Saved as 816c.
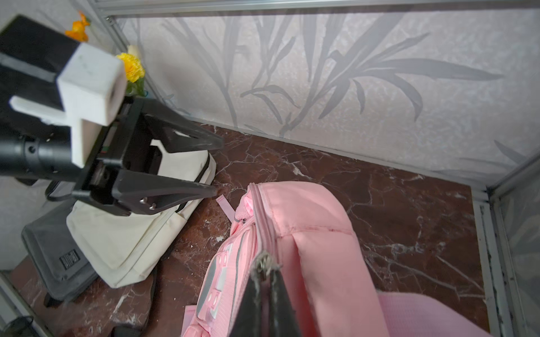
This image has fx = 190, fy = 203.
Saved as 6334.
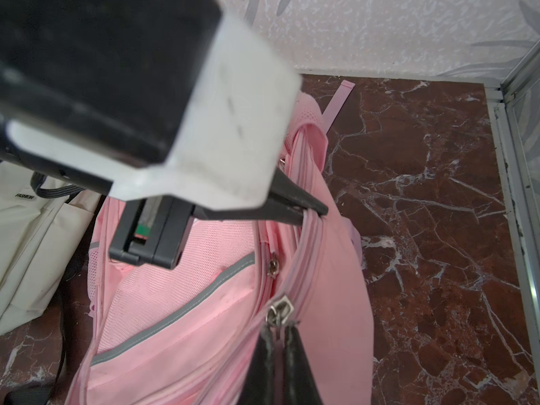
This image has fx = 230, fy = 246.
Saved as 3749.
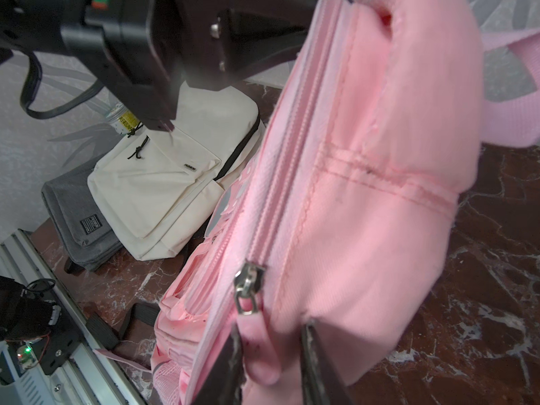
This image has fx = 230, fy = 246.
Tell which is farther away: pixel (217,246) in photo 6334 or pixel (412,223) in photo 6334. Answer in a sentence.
Measured from the camera, the farther of pixel (217,246) in photo 6334 and pixel (412,223) in photo 6334 is pixel (412,223) in photo 6334.
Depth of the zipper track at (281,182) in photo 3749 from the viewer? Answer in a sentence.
The camera is separated from the zipper track at (281,182) in photo 3749 by 8.0 cm.
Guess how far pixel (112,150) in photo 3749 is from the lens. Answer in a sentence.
The range from the camera to pixel (112,150) in photo 3749 is 58.0 cm.
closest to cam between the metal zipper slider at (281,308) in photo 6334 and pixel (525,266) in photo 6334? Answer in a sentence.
When the metal zipper slider at (281,308) in photo 6334 and pixel (525,266) in photo 6334 are compared by distance to the camera, the closer is the metal zipper slider at (281,308) in photo 6334.
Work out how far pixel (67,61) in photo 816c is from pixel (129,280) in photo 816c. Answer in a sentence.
As the crow flies, pixel (67,61) in photo 816c to pixel (129,280) in photo 816c is 50.6 cm.
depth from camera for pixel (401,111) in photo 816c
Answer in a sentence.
Along the camera's viewing axis, pixel (401,111) in photo 816c is 47.4 cm out.
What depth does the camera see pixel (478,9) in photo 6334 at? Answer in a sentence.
The distance from the camera to pixel (478,9) in photo 6334 comes out to 38.0 cm.
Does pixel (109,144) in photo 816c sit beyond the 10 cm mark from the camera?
Yes
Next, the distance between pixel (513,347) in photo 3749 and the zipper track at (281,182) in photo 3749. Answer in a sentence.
As the crow flies, pixel (513,347) in photo 3749 to the zipper track at (281,182) in photo 3749 is 42.5 cm.
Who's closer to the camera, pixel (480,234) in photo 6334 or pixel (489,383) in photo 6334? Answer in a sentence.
From the camera's viewpoint, the closer of pixel (480,234) in photo 6334 and pixel (489,383) in photo 6334 is pixel (489,383) in photo 6334.
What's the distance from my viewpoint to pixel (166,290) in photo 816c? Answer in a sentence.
The photo places pixel (166,290) in photo 816c at a depth of 46.3 cm.
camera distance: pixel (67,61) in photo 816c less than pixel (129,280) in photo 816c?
Yes
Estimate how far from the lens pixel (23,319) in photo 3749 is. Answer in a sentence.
The camera sees pixel (23,319) in photo 3749 at a depth of 39.6 cm.
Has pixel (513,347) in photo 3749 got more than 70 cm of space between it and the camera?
No
